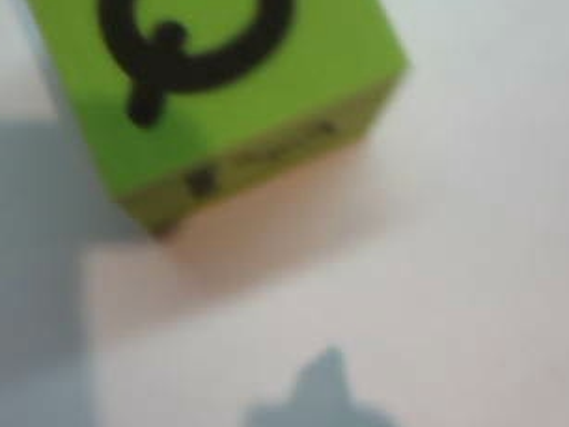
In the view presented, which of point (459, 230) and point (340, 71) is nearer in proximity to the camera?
point (340, 71)

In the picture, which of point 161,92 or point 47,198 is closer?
point 161,92

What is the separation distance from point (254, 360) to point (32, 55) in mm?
81

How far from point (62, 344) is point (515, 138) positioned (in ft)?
0.345

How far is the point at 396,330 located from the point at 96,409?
0.206 ft

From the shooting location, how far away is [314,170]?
18.2cm

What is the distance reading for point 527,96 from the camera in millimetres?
185

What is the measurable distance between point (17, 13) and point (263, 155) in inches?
2.81

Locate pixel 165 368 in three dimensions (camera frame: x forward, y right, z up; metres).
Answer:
(0.177, -0.024, -0.031)

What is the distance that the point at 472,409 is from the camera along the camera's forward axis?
17.8cm

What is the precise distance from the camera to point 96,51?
0.132 m

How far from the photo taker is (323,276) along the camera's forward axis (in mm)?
180

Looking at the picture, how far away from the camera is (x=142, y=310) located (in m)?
0.178

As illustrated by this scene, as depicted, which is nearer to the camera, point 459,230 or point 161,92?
point 161,92

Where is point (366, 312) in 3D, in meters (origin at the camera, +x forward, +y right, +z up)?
(0.179, 0.017, -0.021)

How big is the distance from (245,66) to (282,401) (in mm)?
76

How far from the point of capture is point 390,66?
0.438 ft

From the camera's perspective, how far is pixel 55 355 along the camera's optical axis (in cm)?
17.6

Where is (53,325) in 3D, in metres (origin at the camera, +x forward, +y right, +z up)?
(0.177, -0.047, -0.023)

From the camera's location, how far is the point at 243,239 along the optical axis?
0.180 m

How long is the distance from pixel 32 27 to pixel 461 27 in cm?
9.5
